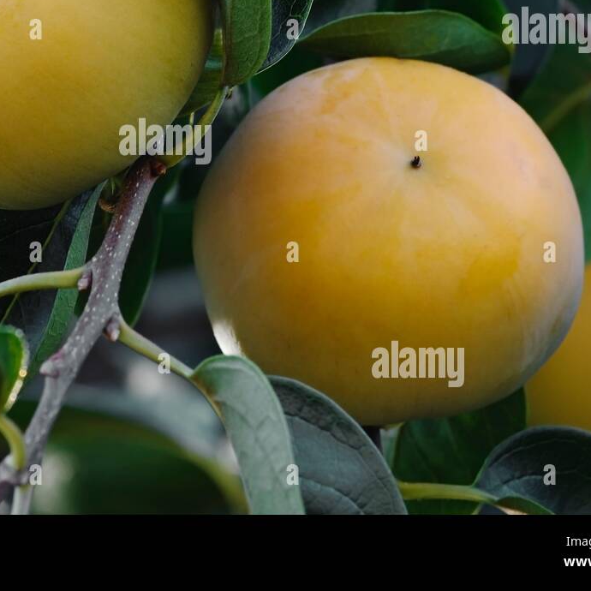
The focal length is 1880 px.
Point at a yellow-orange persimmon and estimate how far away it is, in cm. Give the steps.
Location: (391, 239)
Endpoints: (201, 195), (582, 279)
Size in the image = √((582 - 201)² + (279 - 195)²) = 390 px
Actual size ≈ 7.7 cm
Distance = focal length × actual size / size in the image = 1880 × 7.7 / 390 = 37.1 cm
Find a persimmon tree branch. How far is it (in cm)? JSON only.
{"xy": [82, 334], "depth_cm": 33.9}
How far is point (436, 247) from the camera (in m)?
0.359
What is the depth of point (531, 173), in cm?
37.3
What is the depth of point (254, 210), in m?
0.370
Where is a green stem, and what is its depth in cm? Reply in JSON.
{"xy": [31, 284], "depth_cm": 35.3}
